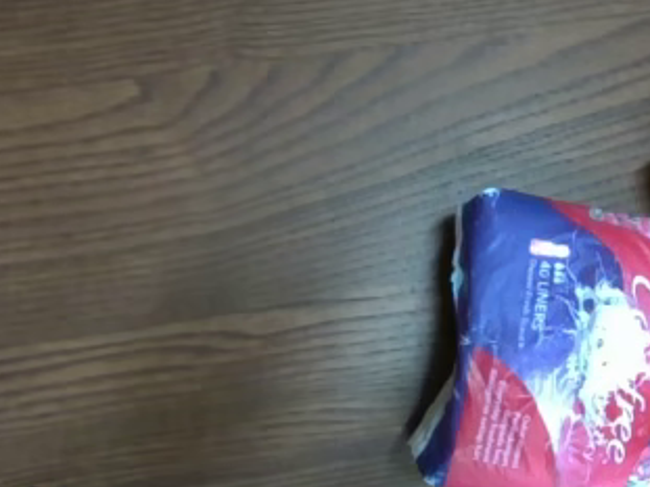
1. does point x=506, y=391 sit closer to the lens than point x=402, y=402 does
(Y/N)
Y
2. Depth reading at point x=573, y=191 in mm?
Estimated at 340mm.
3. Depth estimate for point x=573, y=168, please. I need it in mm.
That's 341mm.
